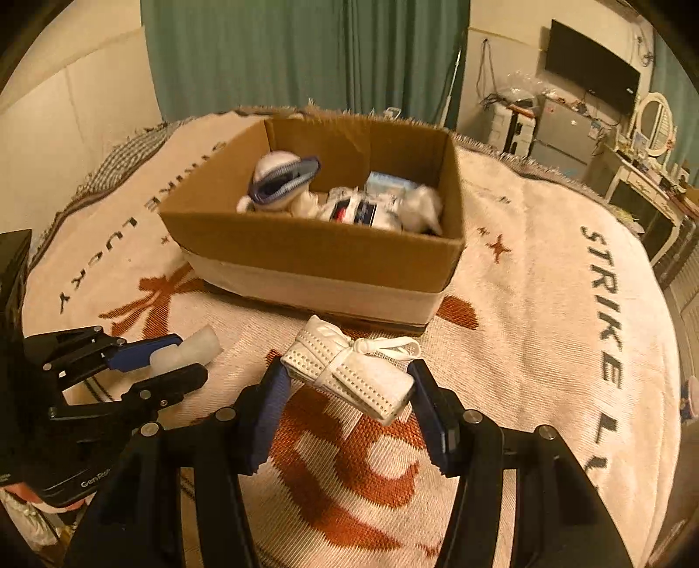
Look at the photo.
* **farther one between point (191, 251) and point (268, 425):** point (191, 251)
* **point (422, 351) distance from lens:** 8.1 inches
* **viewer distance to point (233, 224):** 5.9 inches
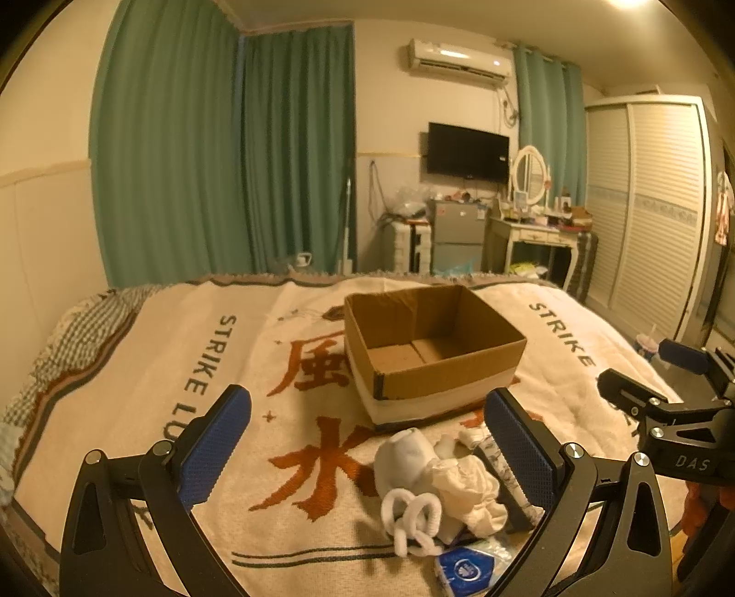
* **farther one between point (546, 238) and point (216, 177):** point (546, 238)
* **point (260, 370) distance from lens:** 17.3 inches
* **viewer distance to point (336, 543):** 7.6 inches
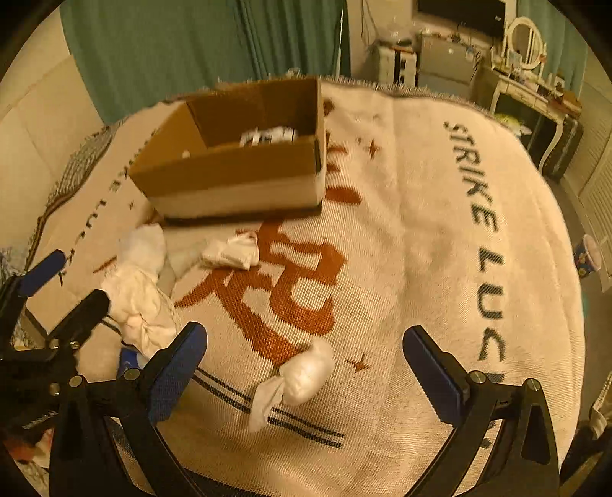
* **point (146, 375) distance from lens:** 2.4 inches
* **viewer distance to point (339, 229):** 10.1 inches
